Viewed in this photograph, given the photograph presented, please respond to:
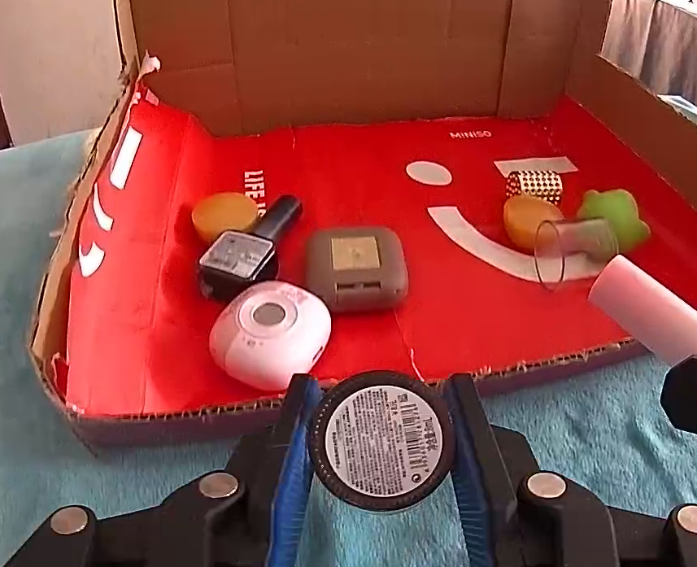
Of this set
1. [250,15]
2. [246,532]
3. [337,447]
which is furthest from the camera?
[250,15]

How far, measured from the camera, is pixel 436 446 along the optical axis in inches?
3.89

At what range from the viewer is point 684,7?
1030mm

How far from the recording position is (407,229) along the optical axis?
11.37 inches

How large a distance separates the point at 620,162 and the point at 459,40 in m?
0.15

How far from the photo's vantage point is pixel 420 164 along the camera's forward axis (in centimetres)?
34.6

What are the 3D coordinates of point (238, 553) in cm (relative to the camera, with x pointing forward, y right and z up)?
(7.0, -1.8, -4.2)

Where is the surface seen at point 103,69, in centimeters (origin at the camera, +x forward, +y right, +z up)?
(119.9, -69.7, 58.8)

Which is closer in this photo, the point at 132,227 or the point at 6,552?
the point at 6,552

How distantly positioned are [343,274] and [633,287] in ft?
0.45

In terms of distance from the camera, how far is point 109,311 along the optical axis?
0.687 feet

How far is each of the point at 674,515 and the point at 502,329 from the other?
174 millimetres

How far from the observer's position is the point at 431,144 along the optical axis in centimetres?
36.9

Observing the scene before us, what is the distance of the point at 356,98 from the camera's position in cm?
37.0

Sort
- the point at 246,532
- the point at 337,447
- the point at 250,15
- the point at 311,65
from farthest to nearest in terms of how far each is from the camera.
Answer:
the point at 311,65 > the point at 250,15 > the point at 337,447 > the point at 246,532

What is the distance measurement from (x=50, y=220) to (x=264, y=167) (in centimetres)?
15.8

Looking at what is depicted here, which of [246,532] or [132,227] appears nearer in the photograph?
[246,532]

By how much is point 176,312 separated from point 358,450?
15.5 centimetres

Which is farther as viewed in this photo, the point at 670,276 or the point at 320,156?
the point at 320,156

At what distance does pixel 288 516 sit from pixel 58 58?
1486 mm

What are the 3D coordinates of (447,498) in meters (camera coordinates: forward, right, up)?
(0.180, 0.037, -0.084)

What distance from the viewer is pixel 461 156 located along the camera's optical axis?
360 mm

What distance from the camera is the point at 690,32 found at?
985 mm
